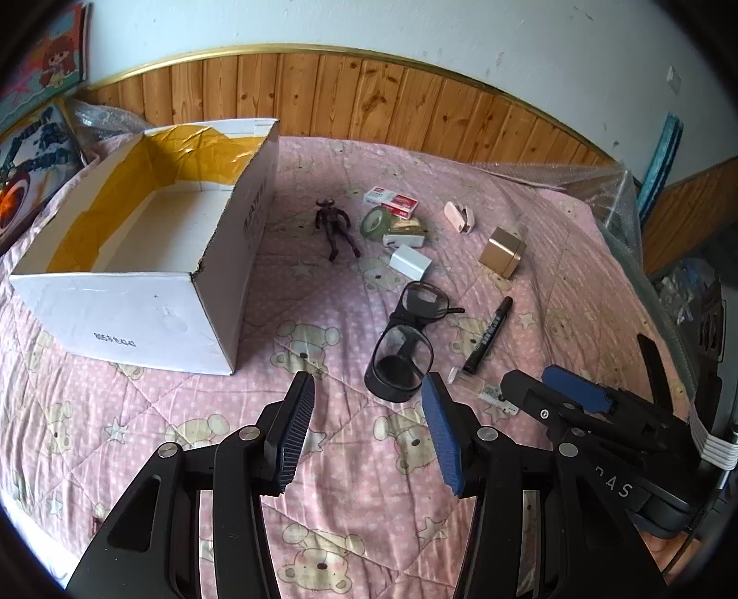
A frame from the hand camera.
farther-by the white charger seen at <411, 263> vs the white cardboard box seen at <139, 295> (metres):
0.190
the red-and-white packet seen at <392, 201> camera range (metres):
0.361
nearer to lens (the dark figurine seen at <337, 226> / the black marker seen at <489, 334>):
black marker
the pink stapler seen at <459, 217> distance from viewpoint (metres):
0.411
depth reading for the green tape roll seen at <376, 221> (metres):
0.365
